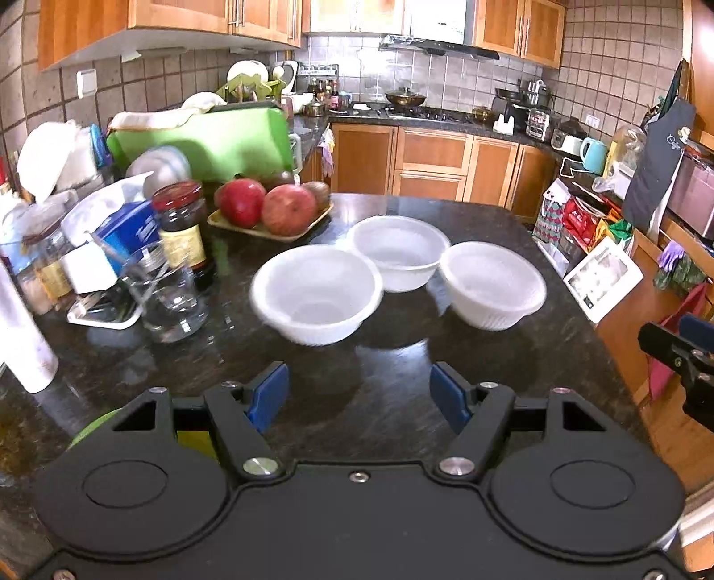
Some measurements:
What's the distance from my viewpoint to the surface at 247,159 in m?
Looks like 0.596 metres.
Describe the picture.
A black gripper with blue fingertips reaches over a dark kitchen counter with three white bowls, red fruit, jars and other kitchen items, with wooden cabinets and a stove behind.
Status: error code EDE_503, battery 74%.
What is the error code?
EDE_503
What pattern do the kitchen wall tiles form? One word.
Grid
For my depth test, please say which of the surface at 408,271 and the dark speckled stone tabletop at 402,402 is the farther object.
It would be the surface at 408,271.
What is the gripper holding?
The gripper is open and isn't holding anything.
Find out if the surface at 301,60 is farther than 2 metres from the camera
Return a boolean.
true
